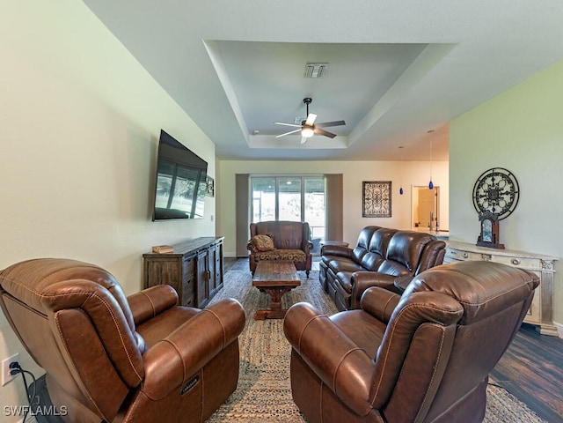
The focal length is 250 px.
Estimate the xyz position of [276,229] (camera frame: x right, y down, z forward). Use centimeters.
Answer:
(-11, 40, 556)

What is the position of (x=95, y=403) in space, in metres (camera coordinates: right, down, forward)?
(-0.65, 0.67, 0.88)

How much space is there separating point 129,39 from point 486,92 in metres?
3.85

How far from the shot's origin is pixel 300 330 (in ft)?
4.33

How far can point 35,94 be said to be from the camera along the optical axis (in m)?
1.40

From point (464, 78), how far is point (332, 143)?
3109 mm

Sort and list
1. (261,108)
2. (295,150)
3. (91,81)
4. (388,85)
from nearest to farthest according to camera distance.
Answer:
(91,81) → (388,85) → (261,108) → (295,150)

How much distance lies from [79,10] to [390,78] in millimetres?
3203

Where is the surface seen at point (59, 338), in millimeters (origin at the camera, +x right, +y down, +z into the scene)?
(-705, 403, 794)

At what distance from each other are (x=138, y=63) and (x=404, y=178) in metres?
6.58

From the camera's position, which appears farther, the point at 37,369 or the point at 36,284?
the point at 37,369

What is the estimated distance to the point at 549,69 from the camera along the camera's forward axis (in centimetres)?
252

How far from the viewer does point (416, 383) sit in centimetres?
84

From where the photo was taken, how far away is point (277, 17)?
181 centimetres

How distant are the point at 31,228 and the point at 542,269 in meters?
4.21

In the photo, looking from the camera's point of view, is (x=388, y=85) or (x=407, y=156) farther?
(x=407, y=156)

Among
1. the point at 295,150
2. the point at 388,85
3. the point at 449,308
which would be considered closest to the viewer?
the point at 449,308

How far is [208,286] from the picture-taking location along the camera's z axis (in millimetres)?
3316

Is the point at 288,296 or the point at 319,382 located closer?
the point at 319,382

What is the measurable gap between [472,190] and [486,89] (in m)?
1.31

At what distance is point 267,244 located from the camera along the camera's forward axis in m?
4.93

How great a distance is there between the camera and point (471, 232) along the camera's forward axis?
11.7ft

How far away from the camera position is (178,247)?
3.02m
